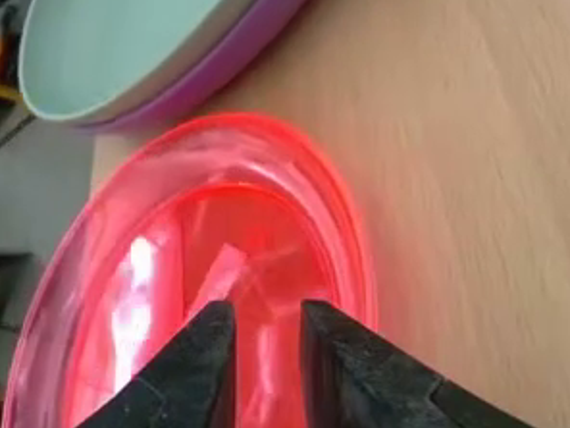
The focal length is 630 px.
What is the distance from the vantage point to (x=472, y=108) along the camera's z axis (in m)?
0.147

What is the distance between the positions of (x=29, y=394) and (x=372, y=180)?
134mm

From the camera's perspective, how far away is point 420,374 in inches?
3.08

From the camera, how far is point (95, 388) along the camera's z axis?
0.186 m

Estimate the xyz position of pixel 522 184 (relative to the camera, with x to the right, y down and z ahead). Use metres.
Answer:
(0.048, -0.006, 0.133)

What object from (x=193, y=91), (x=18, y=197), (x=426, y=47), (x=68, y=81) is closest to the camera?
(x=426, y=47)

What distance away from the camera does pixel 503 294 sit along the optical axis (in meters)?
0.125

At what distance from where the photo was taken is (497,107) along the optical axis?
14.4 cm

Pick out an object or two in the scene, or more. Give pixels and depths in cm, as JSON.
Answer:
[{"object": "shelf board", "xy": [555, 166], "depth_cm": 13.0}]

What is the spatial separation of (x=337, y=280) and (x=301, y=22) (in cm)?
9.4

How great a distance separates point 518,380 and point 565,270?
22 mm

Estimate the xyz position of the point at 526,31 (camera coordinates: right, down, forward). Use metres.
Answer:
(0.053, -0.041, 0.147)

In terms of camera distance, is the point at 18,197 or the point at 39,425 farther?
the point at 18,197

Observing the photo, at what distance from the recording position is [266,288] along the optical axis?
0.163 meters

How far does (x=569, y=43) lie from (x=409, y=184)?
0.044m

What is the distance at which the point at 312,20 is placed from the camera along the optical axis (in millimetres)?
198

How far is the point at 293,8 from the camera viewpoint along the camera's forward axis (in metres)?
0.192

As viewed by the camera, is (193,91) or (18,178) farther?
(18,178)
